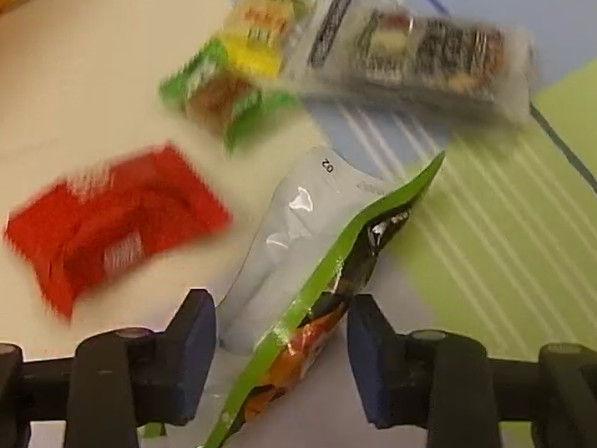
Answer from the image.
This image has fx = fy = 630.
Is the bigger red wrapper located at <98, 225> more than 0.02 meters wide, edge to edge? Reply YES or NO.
YES.
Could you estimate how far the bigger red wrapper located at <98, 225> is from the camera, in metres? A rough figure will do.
0.18 meters.
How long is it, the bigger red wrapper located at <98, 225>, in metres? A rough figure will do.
0.06 meters.
